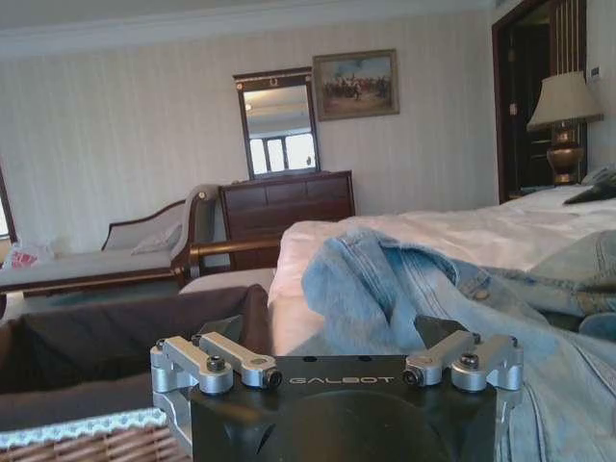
What's the distance from my viewpoint to the jacket at pixel (404, 279) in feet?
1.4 ft.
How far into the scene is the point at (158, 320), counting from the camera in feet?
I'd say 2.2 ft.
Let me check the distance from the jacket at pixel (404, 279) to the point at (278, 32). Report lengths in feet.
~12.0 ft
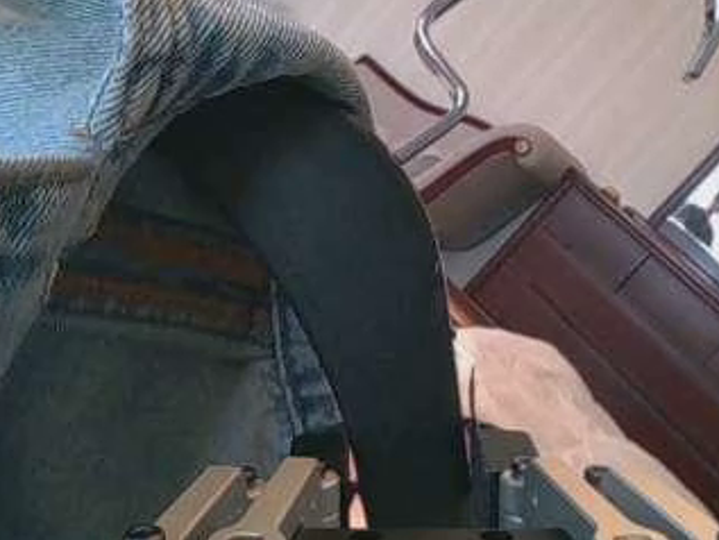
What's the distance from my viewpoint to the point at (590, 132) in feet?
11.2 ft.
How far into the scene is the point at (586, 309), counting from the camera in feet?
I'd say 9.6 ft.
Let me check the distance from the point at (593, 237) to the point at (590, 132). Report lengths in feet.
~2.1 ft
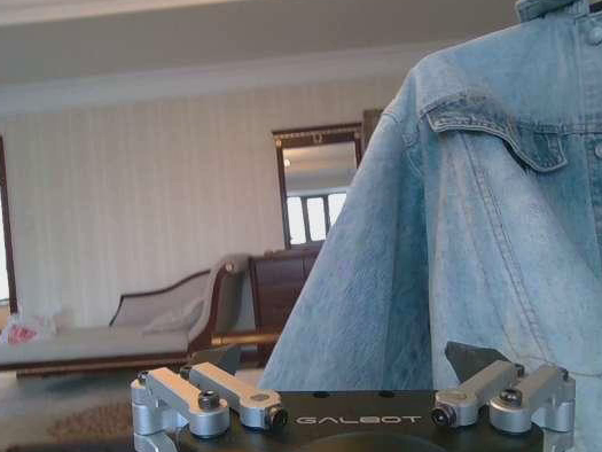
What's the distance from my viewpoint to the point at (216, 4) in feet?
9.4 ft.
How far into the scene is the point at (39, 399), counting from the camera in feet?
I'd say 10.1 ft.
Let me check the distance from the point at (342, 40) to the point at (169, 68). Report lengths in feet.
~4.6 ft
